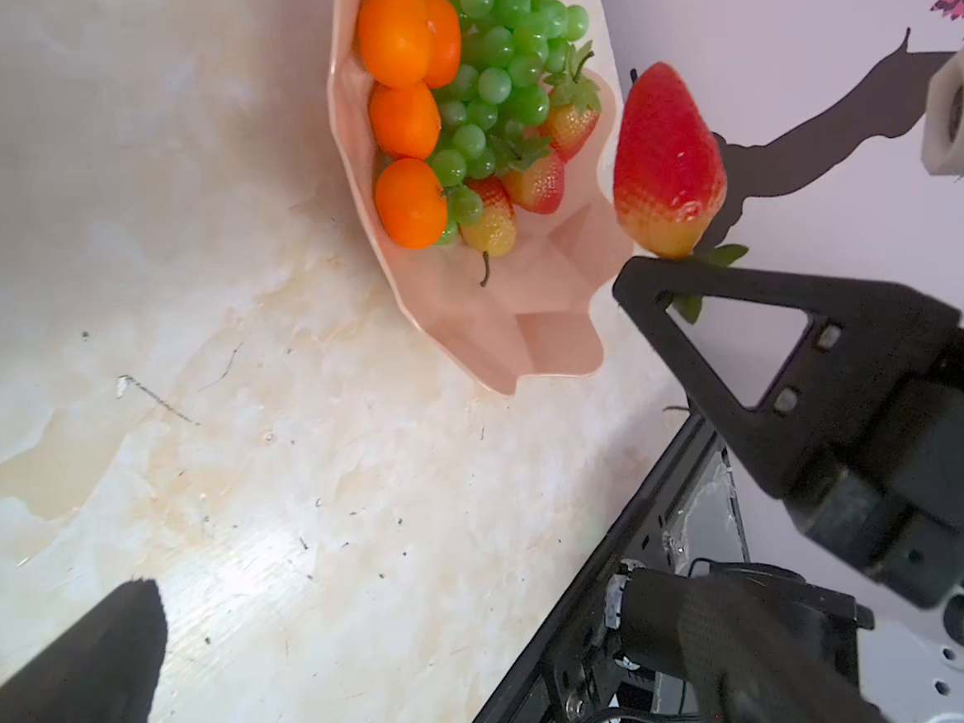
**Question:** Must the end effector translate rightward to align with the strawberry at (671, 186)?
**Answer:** yes

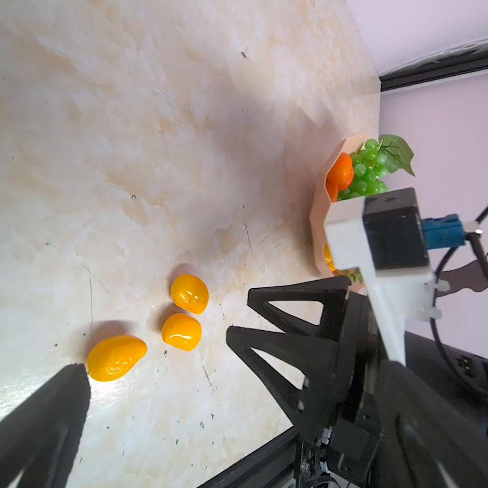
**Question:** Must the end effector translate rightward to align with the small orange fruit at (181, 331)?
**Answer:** no

